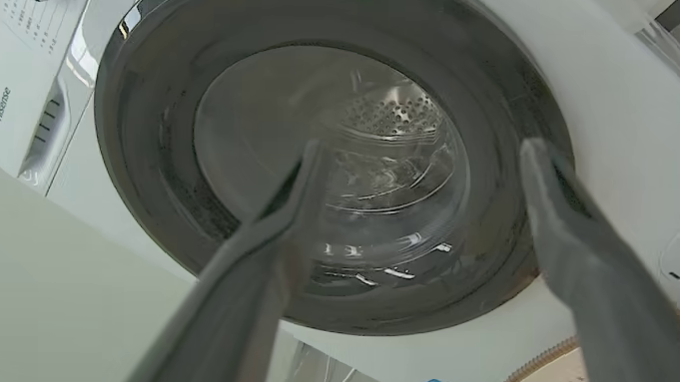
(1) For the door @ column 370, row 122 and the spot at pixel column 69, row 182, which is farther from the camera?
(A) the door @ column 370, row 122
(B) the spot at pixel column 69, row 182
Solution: B
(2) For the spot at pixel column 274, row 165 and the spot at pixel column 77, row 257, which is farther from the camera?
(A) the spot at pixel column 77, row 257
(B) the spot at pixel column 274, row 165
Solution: A
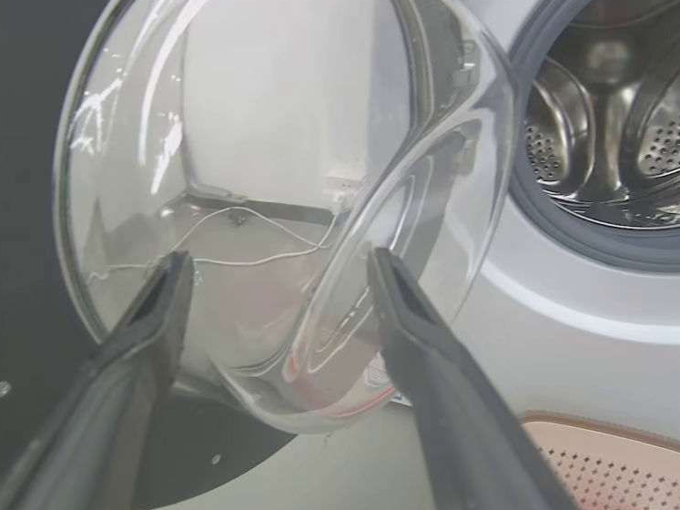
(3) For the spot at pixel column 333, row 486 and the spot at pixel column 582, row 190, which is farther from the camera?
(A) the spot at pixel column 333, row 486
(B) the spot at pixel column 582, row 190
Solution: B
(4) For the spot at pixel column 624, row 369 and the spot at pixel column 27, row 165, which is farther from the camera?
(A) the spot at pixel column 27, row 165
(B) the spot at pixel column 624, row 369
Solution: B
